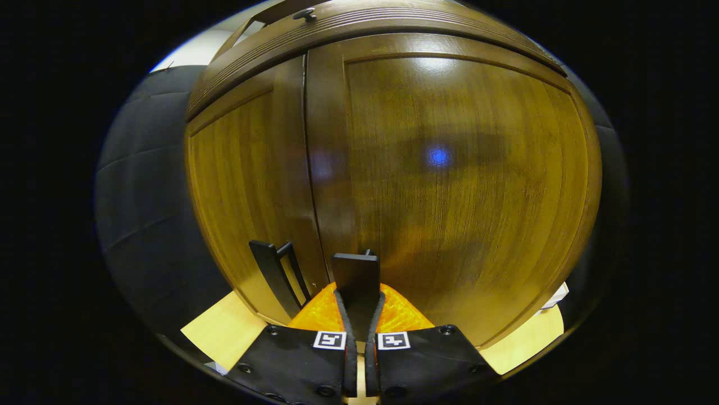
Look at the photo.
Input: The surface at (475, 129) or the surface at (327, 184): which one is nearer the camera?
Output: That's the surface at (475, 129).
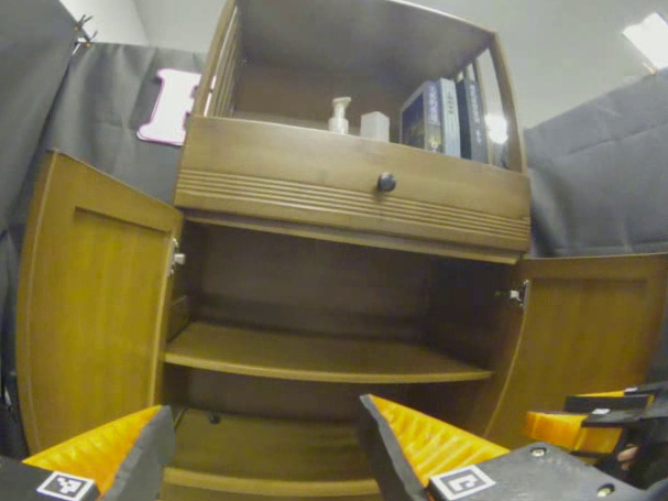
Input: The surface at (89, 477) or the surface at (327, 405): which one is nearer the camera?
Output: That's the surface at (89, 477).
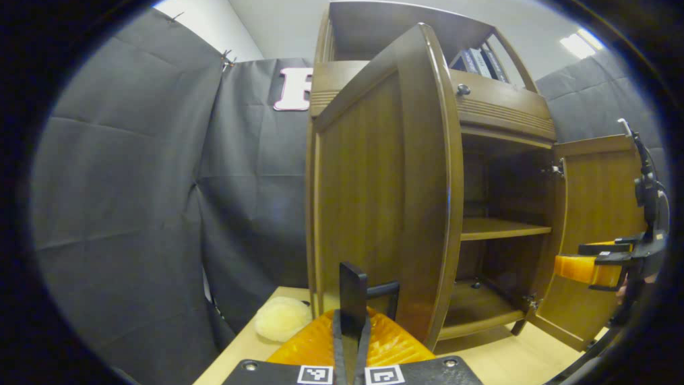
Input: The surface at (280, 245) or the surface at (331, 91): which one is nearer the camera?
Output: That's the surface at (331, 91).
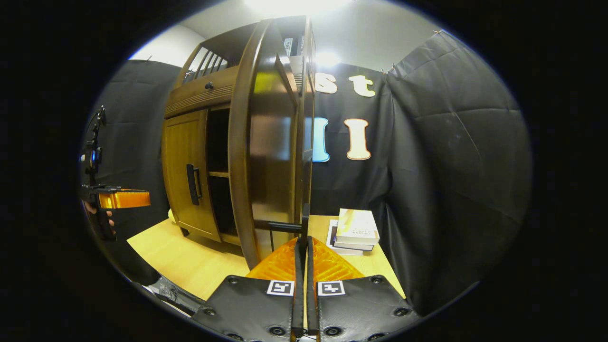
Input: The surface at (366, 261) or the surface at (252, 225): which one is nearer the camera?
Output: That's the surface at (252, 225).
